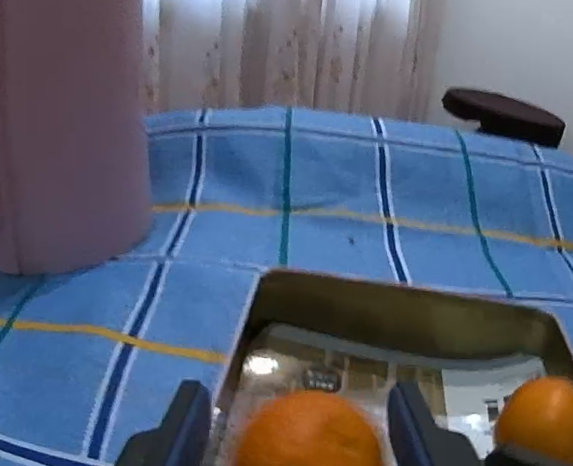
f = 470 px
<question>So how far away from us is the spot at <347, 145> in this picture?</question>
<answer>378 mm.</answer>
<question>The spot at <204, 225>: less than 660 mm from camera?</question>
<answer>Yes.</answer>
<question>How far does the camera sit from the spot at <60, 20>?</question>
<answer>216 mm.</answer>
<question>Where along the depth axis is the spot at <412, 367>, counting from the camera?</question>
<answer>220 mm.</answer>
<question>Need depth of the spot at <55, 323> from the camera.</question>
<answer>227 mm.</answer>
